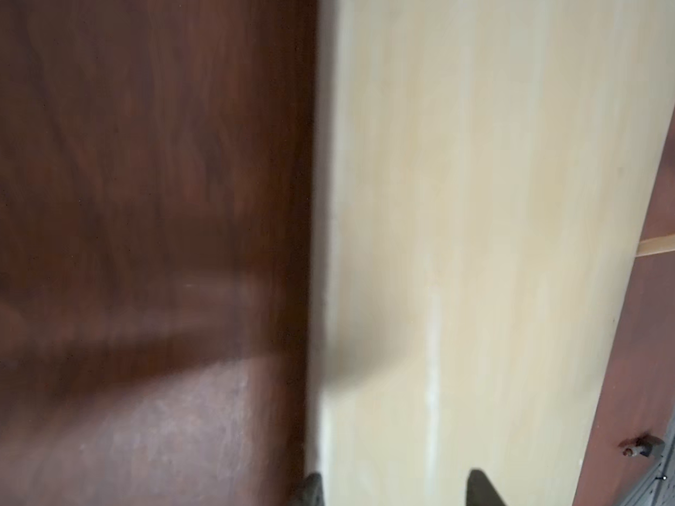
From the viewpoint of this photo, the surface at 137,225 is 10 cm away.
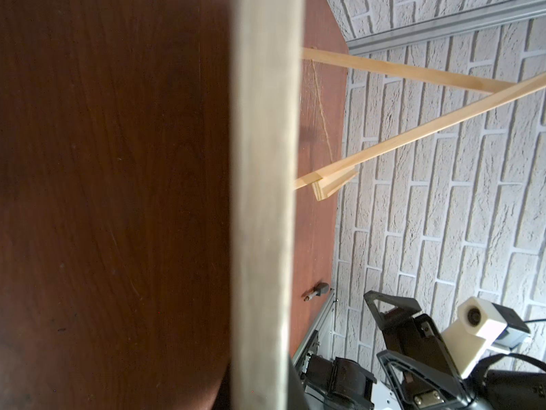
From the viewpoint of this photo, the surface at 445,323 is 69 cm away.
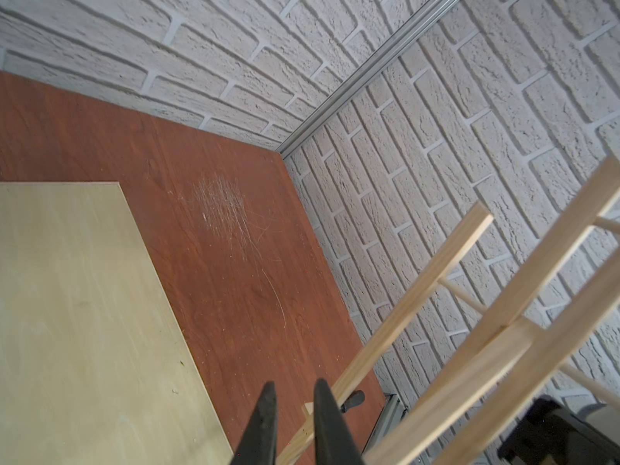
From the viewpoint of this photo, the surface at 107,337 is 28 cm away.
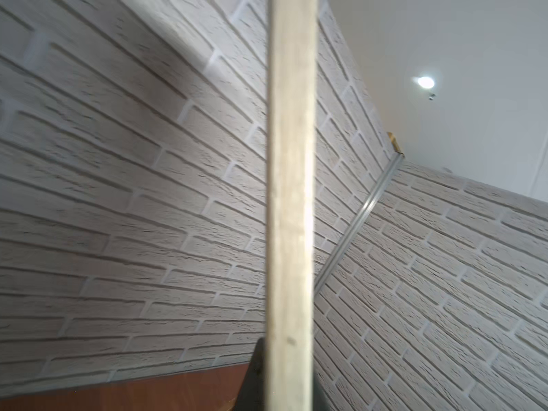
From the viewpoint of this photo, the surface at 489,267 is 62 cm away.
